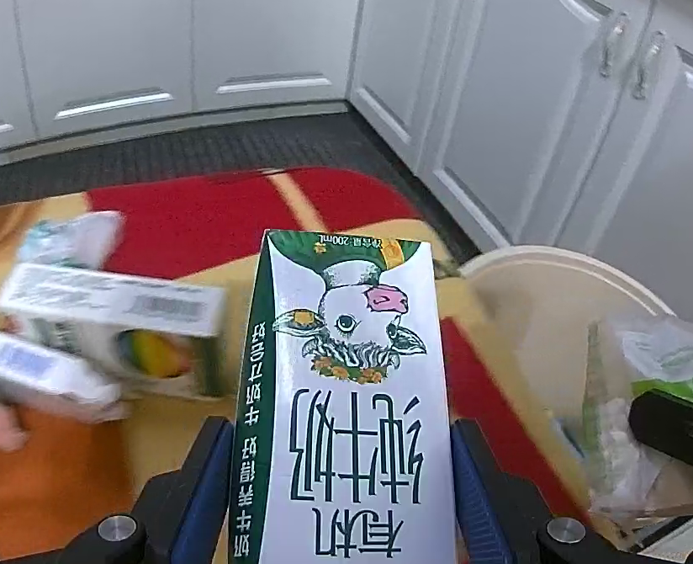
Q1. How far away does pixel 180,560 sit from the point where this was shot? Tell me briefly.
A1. It's about 7.1 cm away.

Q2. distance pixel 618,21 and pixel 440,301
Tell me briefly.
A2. Roughly 60.6 cm.

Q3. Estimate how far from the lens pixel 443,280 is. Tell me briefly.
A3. Looks like 30.3 cm.

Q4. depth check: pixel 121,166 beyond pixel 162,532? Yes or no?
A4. Yes.

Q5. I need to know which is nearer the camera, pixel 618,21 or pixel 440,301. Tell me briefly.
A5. Pixel 440,301 sits closer.

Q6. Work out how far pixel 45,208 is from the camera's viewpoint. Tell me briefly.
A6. Estimated at 30.7 cm.

